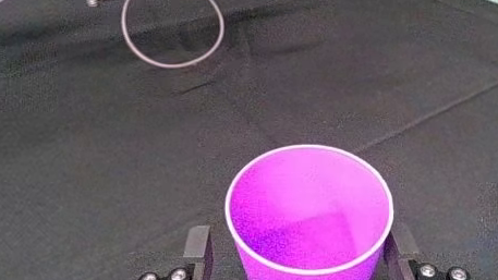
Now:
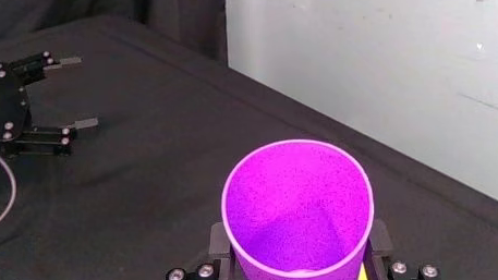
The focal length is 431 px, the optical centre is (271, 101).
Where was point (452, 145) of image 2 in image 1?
out of view
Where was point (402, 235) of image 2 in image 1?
out of view
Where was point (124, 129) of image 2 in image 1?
[311, 13]
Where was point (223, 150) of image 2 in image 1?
[423, 40]
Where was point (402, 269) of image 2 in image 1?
on the gripper
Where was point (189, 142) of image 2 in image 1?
[382, 29]
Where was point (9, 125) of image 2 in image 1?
out of view
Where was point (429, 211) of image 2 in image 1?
out of view
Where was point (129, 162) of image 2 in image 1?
[320, 39]
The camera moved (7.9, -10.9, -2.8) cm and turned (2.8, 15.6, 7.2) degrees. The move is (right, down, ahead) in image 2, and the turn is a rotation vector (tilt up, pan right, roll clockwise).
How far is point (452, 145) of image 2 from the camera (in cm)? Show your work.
Match in image 1: out of view, so can't triangulate
Depth ≈ 73.3 cm
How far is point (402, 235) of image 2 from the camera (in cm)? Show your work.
Match in image 1: out of view, so can't triangulate
Depth ≈ 39.3 cm
